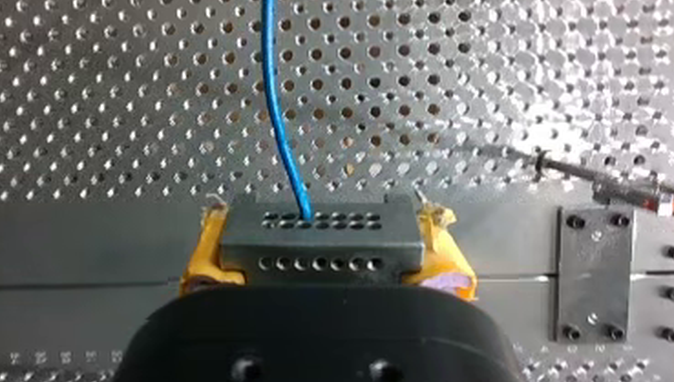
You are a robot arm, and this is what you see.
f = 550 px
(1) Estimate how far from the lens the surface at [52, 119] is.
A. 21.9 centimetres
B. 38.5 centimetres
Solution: B
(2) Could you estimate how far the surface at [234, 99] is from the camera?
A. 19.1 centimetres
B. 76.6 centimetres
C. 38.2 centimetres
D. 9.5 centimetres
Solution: C
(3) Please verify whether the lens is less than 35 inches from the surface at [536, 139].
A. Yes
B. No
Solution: A
